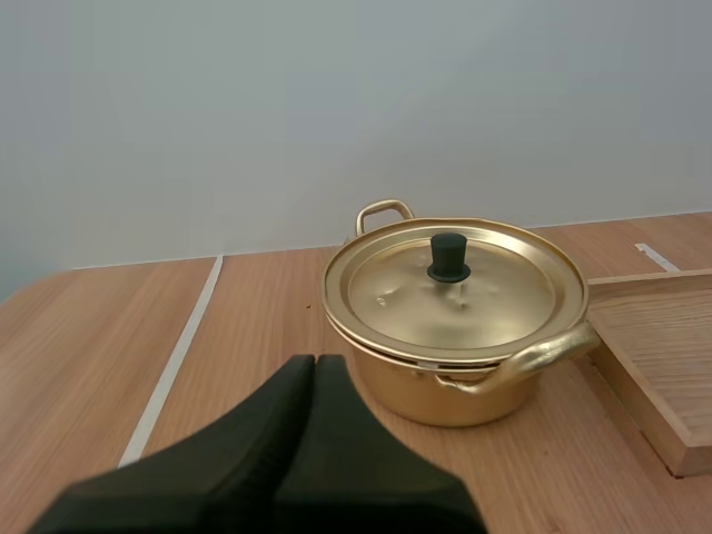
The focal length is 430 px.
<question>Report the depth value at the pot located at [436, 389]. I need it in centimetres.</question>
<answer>Approx. 24.2 centimetres.</answer>
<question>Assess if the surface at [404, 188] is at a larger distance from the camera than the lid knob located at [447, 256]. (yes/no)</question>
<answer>Yes.</answer>
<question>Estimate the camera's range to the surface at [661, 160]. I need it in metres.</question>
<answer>Approx. 0.466 metres.</answer>
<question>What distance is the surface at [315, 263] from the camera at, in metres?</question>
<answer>Approx. 0.468 metres.</answer>
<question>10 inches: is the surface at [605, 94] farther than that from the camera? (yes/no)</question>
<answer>Yes.</answer>
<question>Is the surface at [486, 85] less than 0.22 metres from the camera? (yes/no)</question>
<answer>No.</answer>
